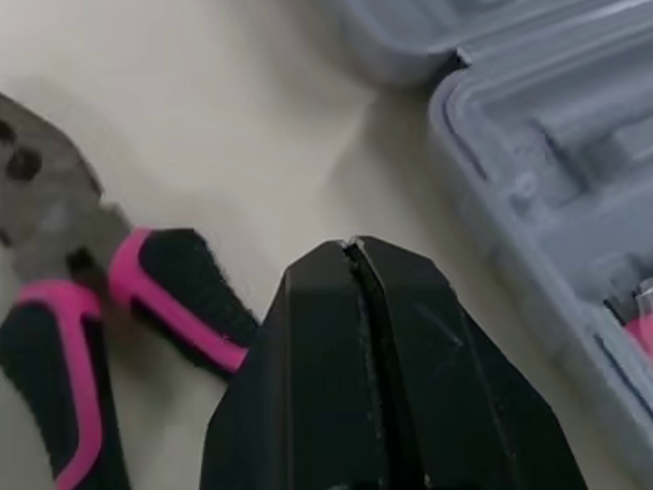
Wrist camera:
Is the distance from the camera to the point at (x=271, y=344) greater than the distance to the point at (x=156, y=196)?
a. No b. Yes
a.
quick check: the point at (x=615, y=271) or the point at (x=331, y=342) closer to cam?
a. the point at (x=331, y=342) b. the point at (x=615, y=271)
a.
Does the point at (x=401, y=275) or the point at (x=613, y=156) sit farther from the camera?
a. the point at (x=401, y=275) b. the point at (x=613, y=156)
b.
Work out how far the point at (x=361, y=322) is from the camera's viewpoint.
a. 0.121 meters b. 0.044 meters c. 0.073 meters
c.
